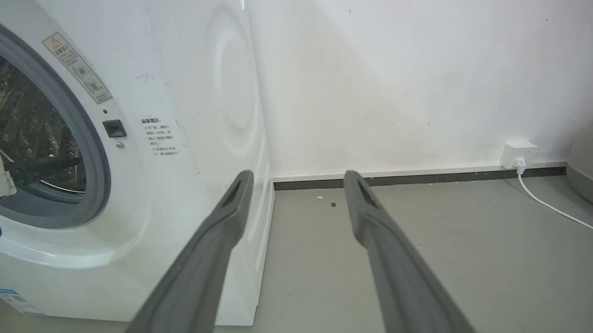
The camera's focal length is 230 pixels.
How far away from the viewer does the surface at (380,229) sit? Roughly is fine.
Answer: About 8 centimetres.
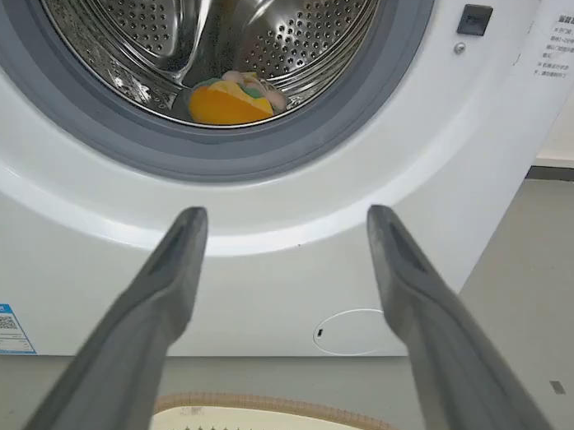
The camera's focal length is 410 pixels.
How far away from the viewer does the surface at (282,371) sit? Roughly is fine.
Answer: About 58 centimetres.
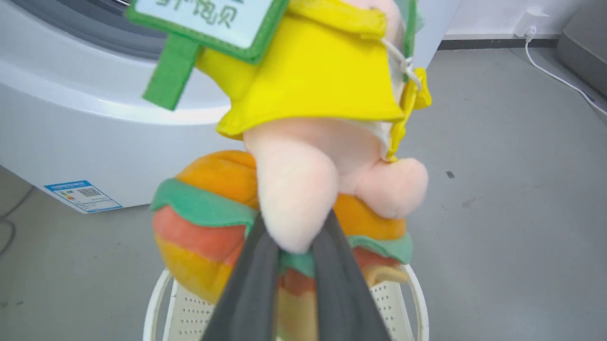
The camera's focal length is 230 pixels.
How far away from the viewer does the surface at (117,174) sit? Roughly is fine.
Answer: About 37 centimetres.
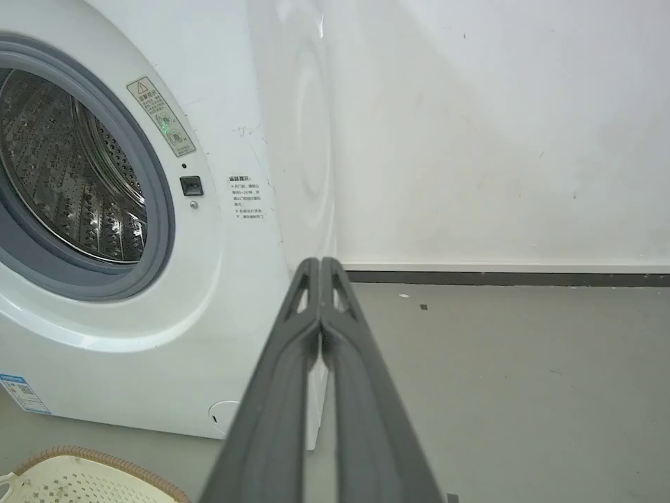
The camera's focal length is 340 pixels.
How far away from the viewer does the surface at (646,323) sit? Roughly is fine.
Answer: About 80 centimetres.
